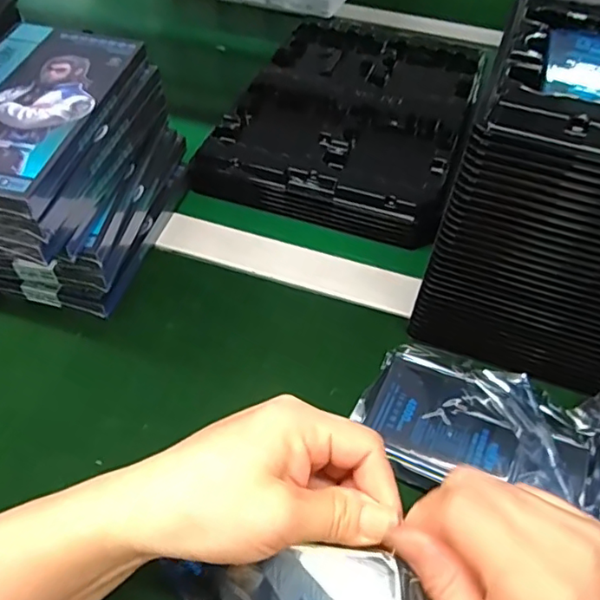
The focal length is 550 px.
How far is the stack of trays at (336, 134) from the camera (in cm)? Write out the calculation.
Edge pixels: (196, 151), (441, 217)
Physical span: about 24.9 cm
Span in pixels = sqrt((441 - 196)^2 + (217 - 151)^2) = 254 px
Distance = focal length * physical span / span in pixels = 550 * 24.9 / 254 = 53.9 cm
